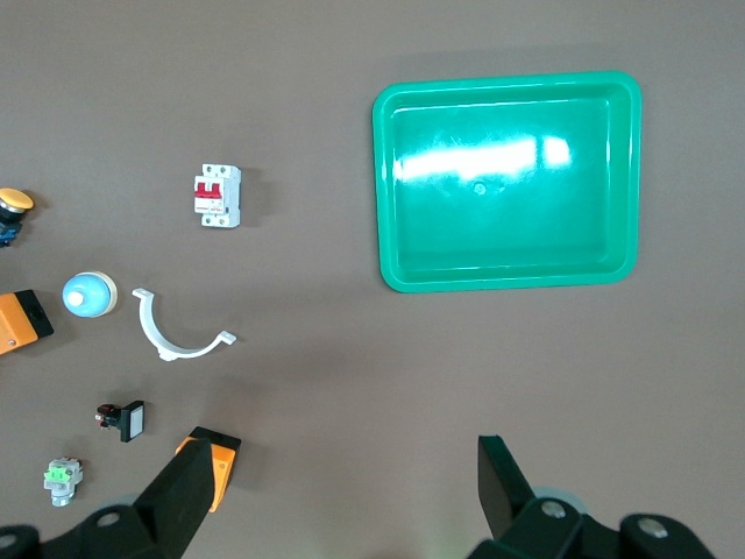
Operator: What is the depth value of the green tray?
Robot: 23.3 inches
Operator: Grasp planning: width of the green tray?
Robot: 13.0 inches
